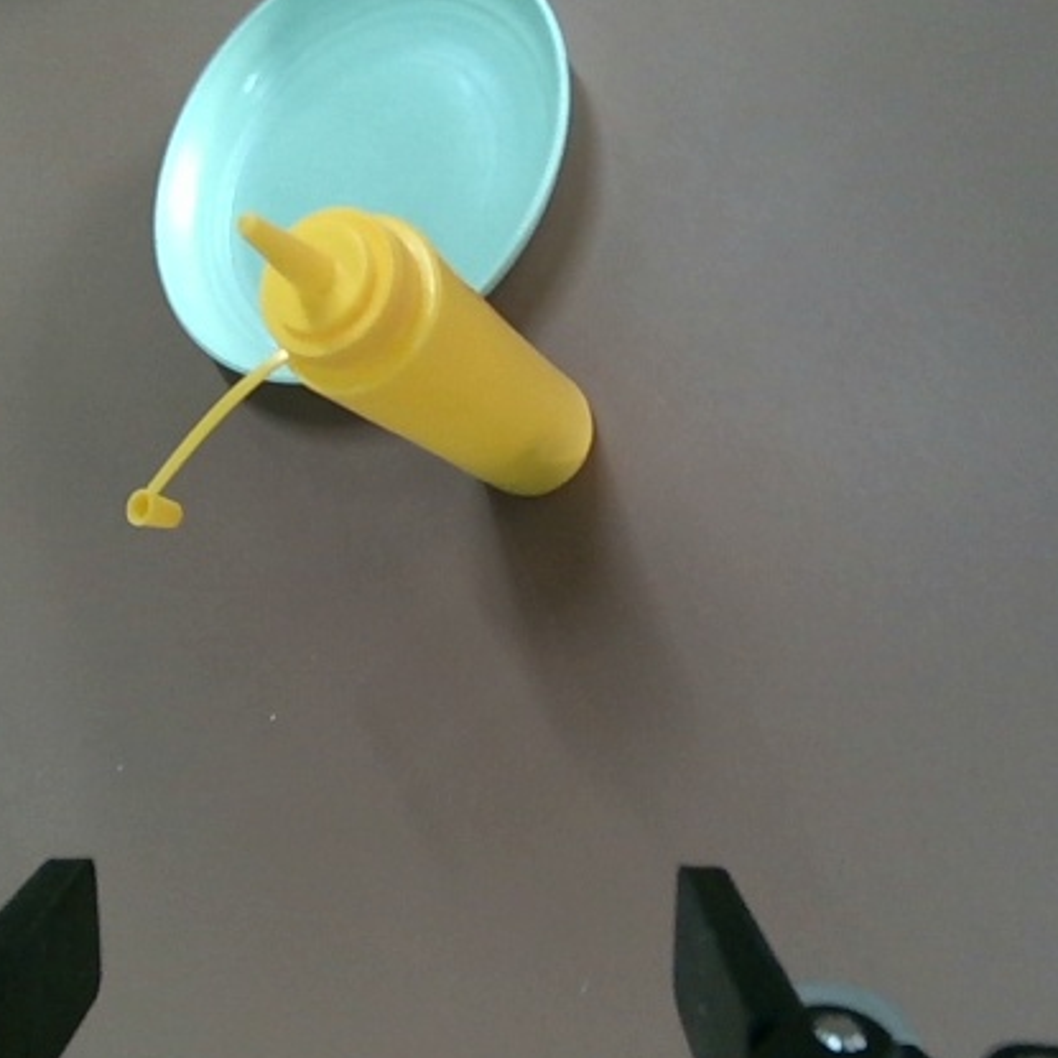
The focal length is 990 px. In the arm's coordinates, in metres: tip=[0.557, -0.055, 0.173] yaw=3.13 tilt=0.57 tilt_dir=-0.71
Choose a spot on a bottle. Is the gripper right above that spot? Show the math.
Bottle: pixel (383, 330)
Where the gripper would land: (664, 825)
Offset right in the image ~ -0.021 m
Offset up in the image ~ 0.119 m
Image right, in the arm's axes = (cos(yaw), sin(yaw)) = (cos(3.13), sin(3.13)) = (-1.000, 0.012)
Image up, in the arm's axes = (-sin(yaw), cos(yaw)) = (-0.012, -1.000)
Move = offset right * image right + offset up * image up = -0.021 * (-1.000, 0.012) + 0.119 * (-0.012, -1.000) = (0.020, -0.119) m
Target = tip + move = (0.557, -0.055) + (0.020, -0.119) = (0.577, -0.174) m
Length of the move = sqrt(0.020**2 + (-0.119)**2) = 0.121 m
Lined up (within 0.02 m)? 0.121 >= 0.02, so no
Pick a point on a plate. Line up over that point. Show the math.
Plate: pixel (393, 82)
Where the gripper would land: (664, 825)
Offset right in the image ~ -0.096 m
Offset up in the image ~ 0.308 m
Image right, in the arm's axes = (cos(yaw), sin(yaw)) = (cos(3.13), sin(3.13)) = (-1.000, 0.012)
Image up, in the arm's axes = (-sin(yaw), cos(yaw)) = (-0.012, -1.000)
Move = offset right * image right + offset up * image up = -0.096 * (-1.000, 0.012) + 0.308 * (-0.012, -1.000) = (0.092, -0.309) m
Target = tip + move = (0.557, -0.055) + (0.092, -0.309) = (0.649, -0.364) m
Length of the move = sqrt(0.092**2 + (-0.309)**2) = 0.322 m
Already lined up (within 0.02 m)? 0.322 >= 0.02, so no
